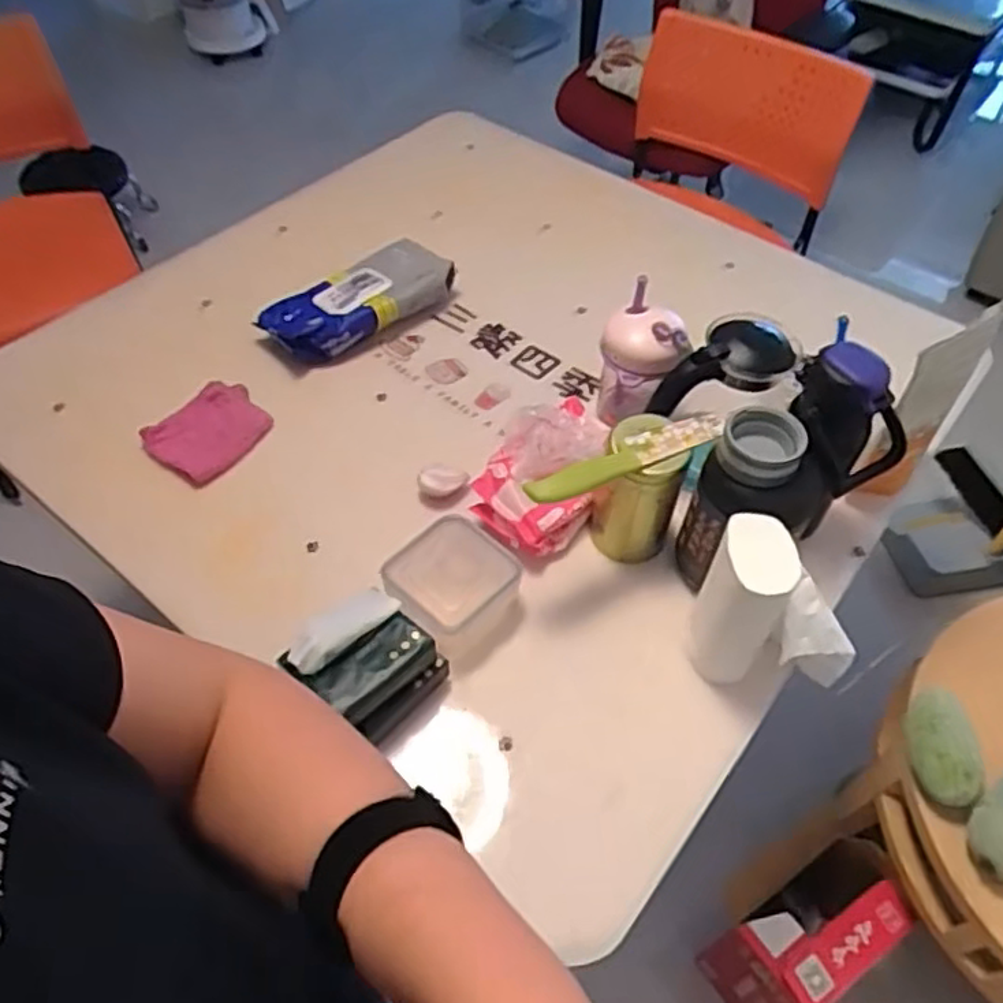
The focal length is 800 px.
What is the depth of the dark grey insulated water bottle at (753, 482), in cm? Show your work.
Opposite edges: (673, 548), (823, 474)
Real size ≈ 15.8 cm
Size in the image = √((823 - 673)² + (548 - 474)²) = 167 px
Distance = focal length · real size / size in the image = 800 · 15.8 / 167 = 75.7 cm
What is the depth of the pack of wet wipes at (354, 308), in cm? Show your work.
Opposite edges: (277, 344), (447, 258)
Real size ≈ 24.7 cm
Size in the image = √((447 - 277)² + (344 - 258)²) = 191 px
Distance = focal length · real size / size in the image = 800 · 24.7 / 191 = 103.5 cm
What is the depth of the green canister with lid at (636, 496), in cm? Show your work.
Opposite edges: (656, 415), (619, 562)
Real size ≈ 15.6 cm
Size in the image = √((656 - 619)² + (562 - 415)²) = 152 px
Distance = focal length · real size / size in the image = 800 · 15.6 / 152 = 82.1 cm
